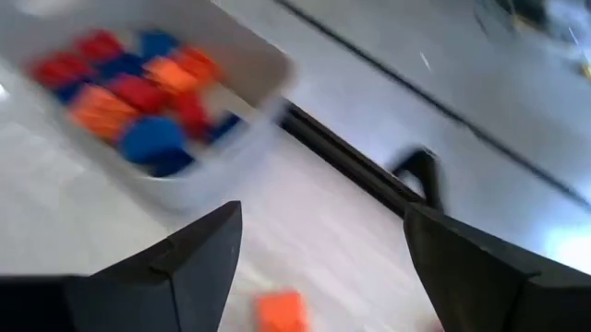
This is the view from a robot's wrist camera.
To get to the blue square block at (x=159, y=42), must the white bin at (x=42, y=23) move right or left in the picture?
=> right
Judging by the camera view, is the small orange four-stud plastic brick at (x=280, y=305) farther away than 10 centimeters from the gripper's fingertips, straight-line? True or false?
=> true
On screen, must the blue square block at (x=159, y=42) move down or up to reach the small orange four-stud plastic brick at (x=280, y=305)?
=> down
